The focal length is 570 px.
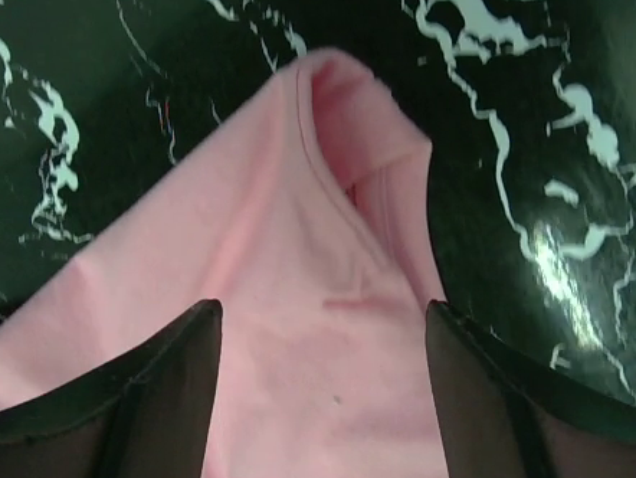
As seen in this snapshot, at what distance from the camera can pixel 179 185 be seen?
210 mm

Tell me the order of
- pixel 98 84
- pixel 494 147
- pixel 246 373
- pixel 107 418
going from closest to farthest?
pixel 107 418 < pixel 494 147 < pixel 98 84 < pixel 246 373

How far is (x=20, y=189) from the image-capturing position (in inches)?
9.45

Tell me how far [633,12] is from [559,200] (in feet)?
0.198

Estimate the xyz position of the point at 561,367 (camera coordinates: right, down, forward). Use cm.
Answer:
(9.2, 4.9, 21.0)

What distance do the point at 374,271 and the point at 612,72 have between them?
98 millimetres

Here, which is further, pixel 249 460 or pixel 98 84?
pixel 249 460

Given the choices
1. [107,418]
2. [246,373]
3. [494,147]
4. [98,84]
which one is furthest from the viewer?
[246,373]

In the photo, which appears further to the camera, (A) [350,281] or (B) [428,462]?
(B) [428,462]

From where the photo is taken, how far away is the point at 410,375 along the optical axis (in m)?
0.217

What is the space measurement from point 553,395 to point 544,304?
0.416 ft

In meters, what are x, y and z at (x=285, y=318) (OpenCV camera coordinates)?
(-0.012, 0.031, 0.218)

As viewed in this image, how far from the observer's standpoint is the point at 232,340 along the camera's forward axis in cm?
22.8

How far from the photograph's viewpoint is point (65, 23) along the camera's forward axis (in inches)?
8.09

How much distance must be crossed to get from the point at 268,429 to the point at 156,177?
4.56 inches

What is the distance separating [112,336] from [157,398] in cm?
16.2

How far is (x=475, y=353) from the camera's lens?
0.344ft

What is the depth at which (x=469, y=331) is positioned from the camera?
0.387 ft

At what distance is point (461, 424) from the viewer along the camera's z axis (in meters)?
0.111

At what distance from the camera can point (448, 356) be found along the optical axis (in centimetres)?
12.3

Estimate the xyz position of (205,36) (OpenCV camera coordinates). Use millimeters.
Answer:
(-39, -70, 195)

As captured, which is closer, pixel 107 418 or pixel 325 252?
pixel 107 418

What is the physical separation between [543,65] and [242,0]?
0.325 ft
